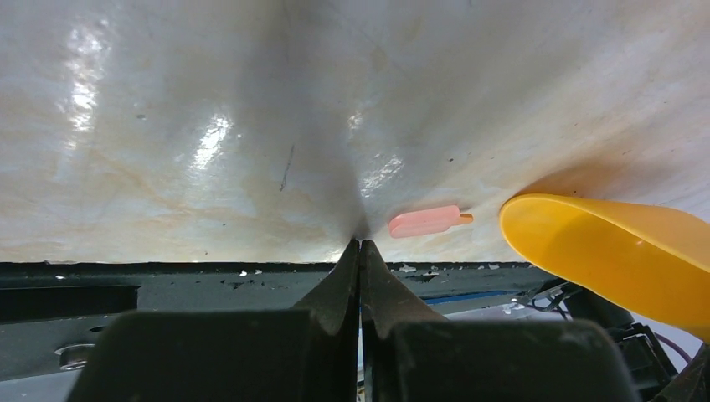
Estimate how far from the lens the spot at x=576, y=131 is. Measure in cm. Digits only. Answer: 11.4
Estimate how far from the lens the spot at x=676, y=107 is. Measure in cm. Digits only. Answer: 11.8
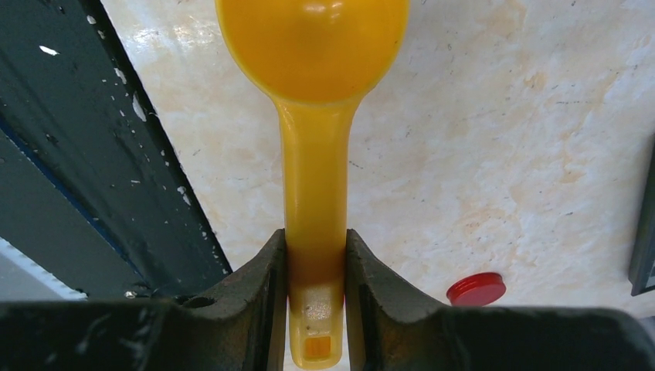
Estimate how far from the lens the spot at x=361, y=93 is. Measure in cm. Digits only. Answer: 10.2
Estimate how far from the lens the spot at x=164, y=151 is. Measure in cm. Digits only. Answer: 18.5
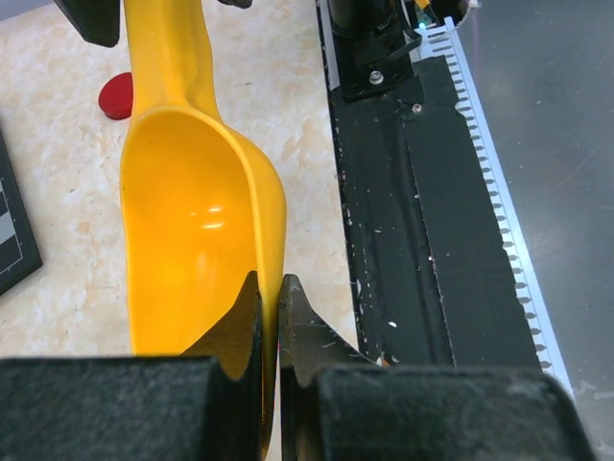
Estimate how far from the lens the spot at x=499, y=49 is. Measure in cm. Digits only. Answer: 39.7
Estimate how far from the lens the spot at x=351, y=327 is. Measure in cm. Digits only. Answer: 33.0
